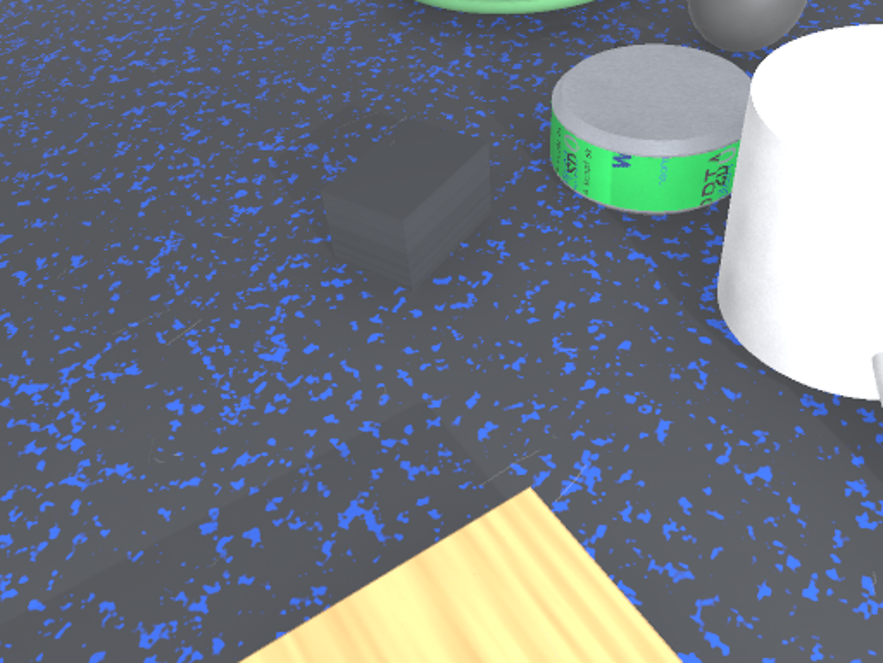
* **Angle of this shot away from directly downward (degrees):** 45 deg
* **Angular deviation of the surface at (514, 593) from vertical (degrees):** 90 deg
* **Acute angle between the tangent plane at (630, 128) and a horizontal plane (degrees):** 1 deg
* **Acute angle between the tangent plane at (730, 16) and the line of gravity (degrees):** 2 deg
